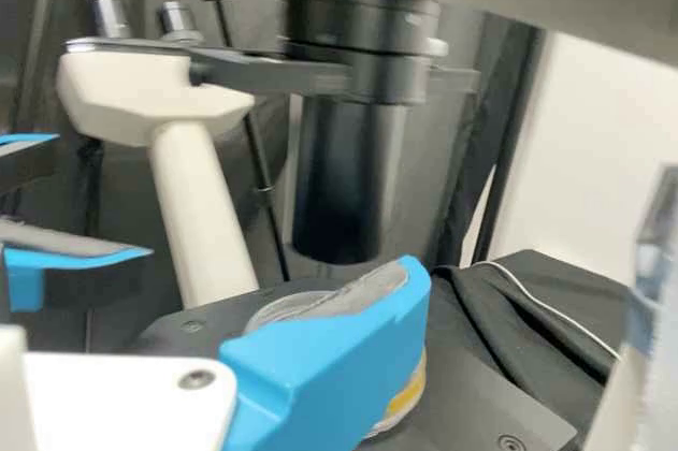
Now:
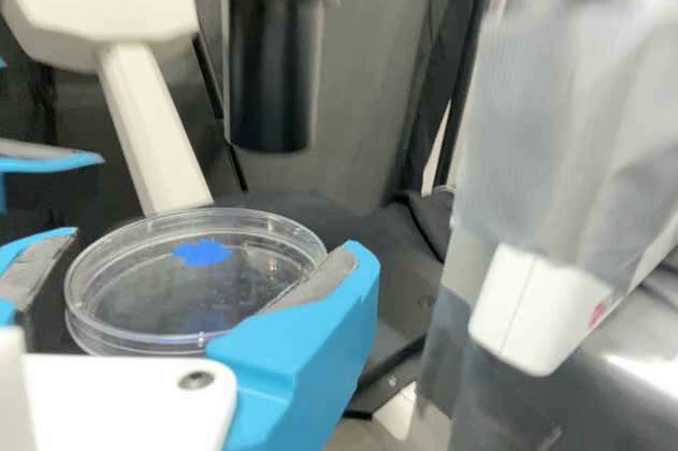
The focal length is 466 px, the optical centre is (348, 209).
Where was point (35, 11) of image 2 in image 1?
[94, 89]
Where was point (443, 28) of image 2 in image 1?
[487, 99]
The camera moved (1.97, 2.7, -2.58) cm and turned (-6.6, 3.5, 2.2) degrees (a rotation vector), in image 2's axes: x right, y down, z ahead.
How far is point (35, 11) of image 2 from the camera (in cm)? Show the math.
In image 1: (94, 89)
Lens distortion: small
With the camera's turn undone = (94, 89) rotated by (6.6, -3.5, -2.2) degrees = (39, 35)
Shift in y = 35 - 11 = 24 px
Pixels from centre = 35 - 209 = -174 px
Depth = (focal length · move down - pixels from centre · move ahead) / shift = (466 · 2.7 - (-174) · (-2.58)) / 24 = (1258.2 - 448.92) / 24 = 809.28 / 24 = 33.7 cm
